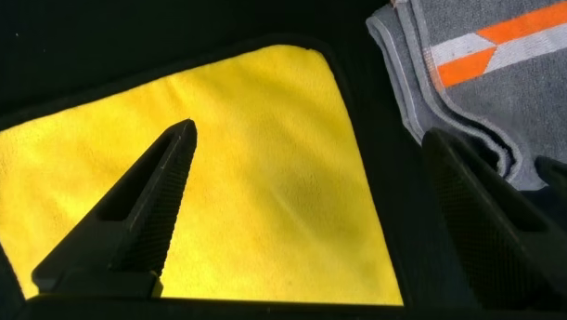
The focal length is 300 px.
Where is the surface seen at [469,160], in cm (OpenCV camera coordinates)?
(6.4, 0.0, 10.3)

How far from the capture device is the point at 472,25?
0.218 metres

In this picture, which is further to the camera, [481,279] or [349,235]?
[349,235]

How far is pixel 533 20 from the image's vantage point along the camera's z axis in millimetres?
219

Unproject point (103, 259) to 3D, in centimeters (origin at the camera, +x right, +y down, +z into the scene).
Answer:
(-4.0, 2.2, 6.6)

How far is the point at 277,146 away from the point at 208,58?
0.269 feet

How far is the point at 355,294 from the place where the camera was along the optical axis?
25.0 centimetres

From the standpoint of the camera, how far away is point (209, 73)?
8.60 inches

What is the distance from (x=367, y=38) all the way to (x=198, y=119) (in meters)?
0.144

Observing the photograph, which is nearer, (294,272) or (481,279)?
(481,279)

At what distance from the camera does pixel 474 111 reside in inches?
8.57

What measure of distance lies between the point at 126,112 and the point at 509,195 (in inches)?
8.92

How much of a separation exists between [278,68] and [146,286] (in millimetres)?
190

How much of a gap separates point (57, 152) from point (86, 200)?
0.041m

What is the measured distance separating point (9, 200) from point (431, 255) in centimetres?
33.5

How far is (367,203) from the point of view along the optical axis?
0.244 metres

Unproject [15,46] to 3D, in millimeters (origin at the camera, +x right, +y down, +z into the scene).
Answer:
(-190, -80, 207)

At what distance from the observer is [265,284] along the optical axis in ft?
0.790

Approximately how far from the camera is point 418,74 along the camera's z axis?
0.220 m

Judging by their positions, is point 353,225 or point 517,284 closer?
point 517,284

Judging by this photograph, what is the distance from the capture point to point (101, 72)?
21.3 cm
